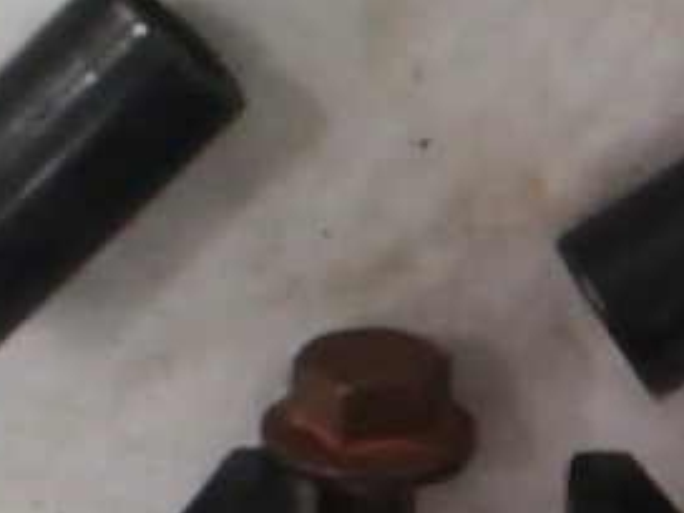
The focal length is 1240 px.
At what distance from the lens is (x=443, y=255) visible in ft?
0.419

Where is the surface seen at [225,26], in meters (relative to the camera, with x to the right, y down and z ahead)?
(-0.012, -0.023, 0.123)

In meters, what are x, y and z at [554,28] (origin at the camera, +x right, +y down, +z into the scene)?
(0.021, -0.023, 0.122)

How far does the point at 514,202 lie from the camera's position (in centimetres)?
12.6

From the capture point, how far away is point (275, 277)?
0.129 meters

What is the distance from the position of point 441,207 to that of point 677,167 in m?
0.024

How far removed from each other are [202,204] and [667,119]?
1.89 inches

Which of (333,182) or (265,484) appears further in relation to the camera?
(333,182)

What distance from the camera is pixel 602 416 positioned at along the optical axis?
13.2 cm

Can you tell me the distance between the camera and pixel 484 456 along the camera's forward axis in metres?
0.133

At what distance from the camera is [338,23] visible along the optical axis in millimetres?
123

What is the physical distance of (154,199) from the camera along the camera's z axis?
0.417ft

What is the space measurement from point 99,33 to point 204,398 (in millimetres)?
42

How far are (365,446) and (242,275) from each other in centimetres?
2.3

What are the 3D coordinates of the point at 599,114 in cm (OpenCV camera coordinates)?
(2.6, -1.4, 12.4)

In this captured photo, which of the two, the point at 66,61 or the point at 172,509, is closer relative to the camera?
the point at 66,61

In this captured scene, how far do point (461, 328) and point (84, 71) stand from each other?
0.047 metres

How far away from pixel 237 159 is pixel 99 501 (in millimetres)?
40

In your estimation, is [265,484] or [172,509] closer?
[265,484]

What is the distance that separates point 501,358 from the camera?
130 mm

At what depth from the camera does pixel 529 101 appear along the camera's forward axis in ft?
0.406
